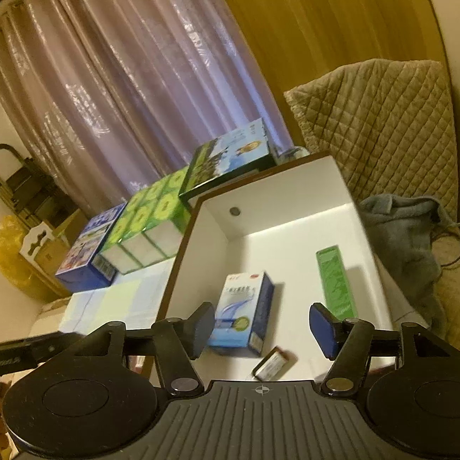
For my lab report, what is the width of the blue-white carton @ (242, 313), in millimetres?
Around 74 millimetres across.

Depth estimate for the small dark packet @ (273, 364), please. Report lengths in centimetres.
29.0 centimetres.

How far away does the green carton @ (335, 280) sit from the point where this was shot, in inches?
Somewhere near 11.7 inches.

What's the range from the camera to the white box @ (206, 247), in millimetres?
439 millimetres, roughly.

